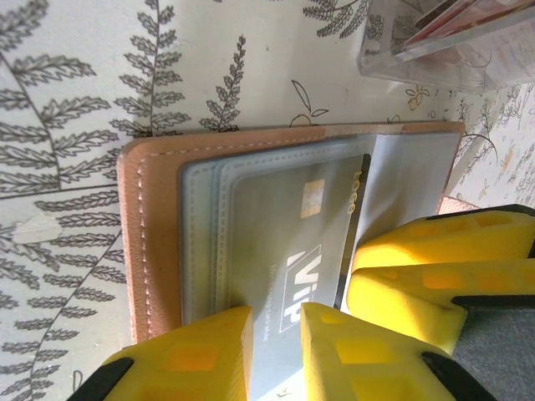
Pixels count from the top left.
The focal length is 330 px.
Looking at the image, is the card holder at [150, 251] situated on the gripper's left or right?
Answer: Left
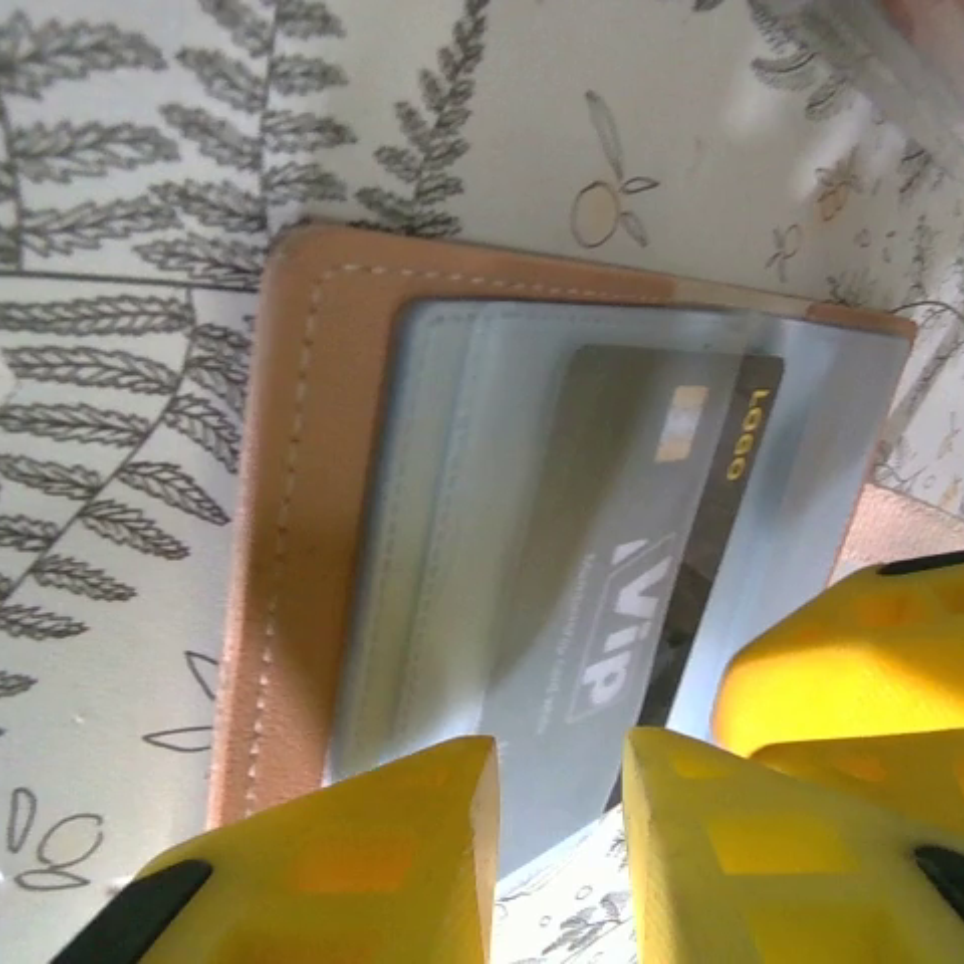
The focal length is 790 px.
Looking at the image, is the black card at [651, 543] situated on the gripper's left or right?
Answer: Right
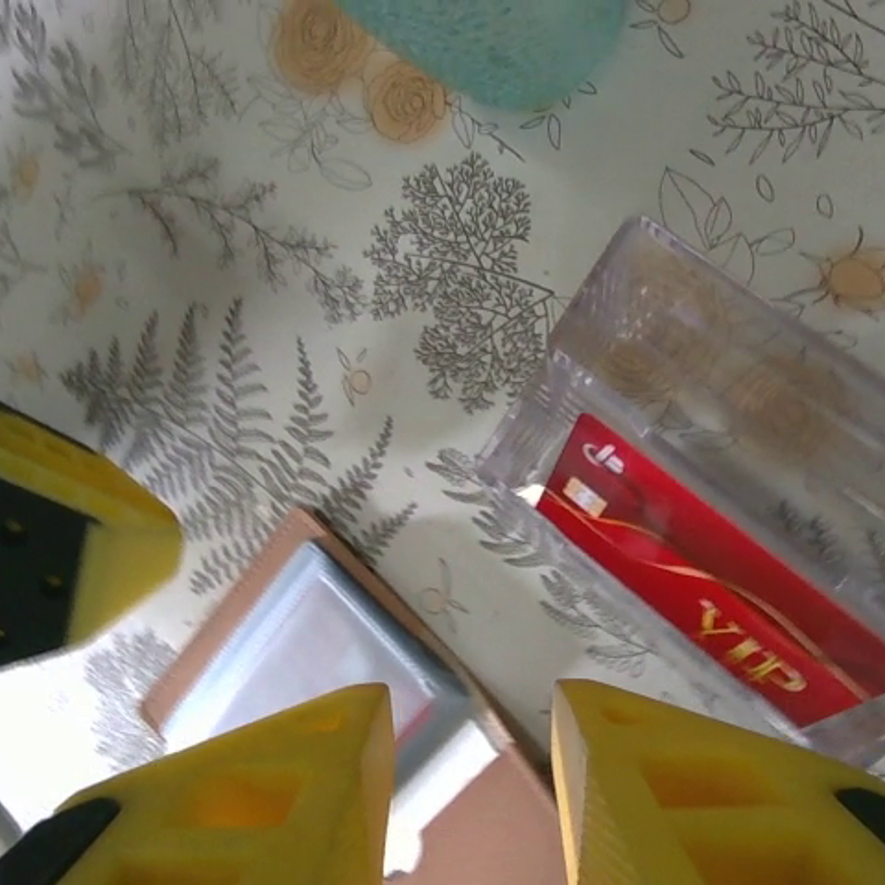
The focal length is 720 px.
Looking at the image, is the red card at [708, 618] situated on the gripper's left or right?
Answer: Right
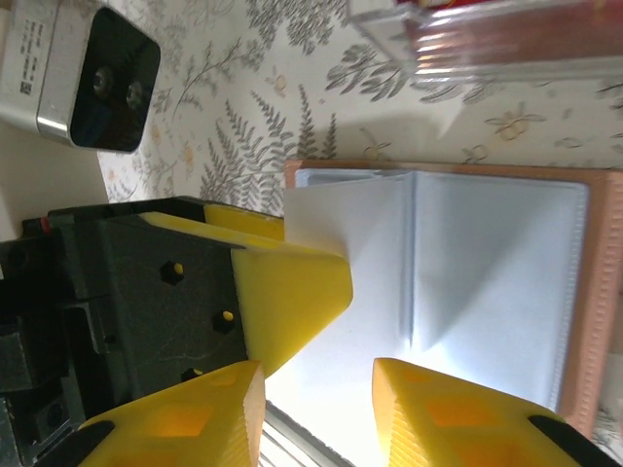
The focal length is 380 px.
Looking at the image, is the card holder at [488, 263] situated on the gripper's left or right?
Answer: Right
